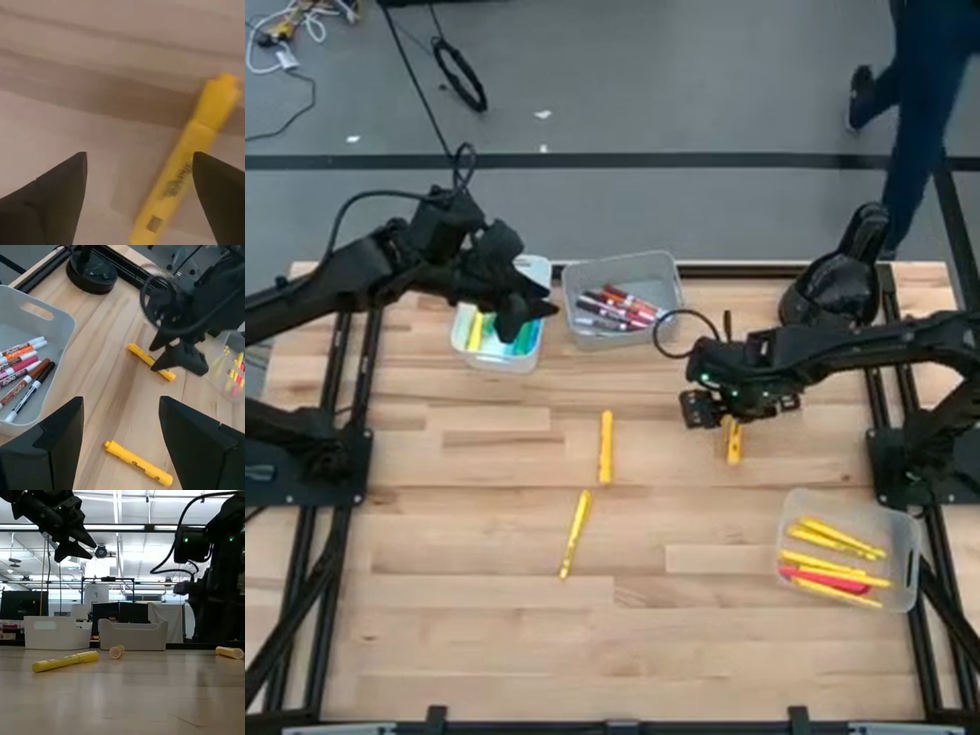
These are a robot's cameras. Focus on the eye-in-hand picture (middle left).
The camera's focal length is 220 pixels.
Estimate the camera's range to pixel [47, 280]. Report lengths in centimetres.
48.1 centimetres.
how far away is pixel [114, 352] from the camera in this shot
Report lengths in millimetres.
460 millimetres.
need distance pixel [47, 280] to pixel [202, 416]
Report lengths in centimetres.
49.2 centimetres.
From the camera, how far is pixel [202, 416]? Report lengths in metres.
0.084 metres.
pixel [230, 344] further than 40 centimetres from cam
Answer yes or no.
Yes.
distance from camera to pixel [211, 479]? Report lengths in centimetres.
6.7 centimetres.
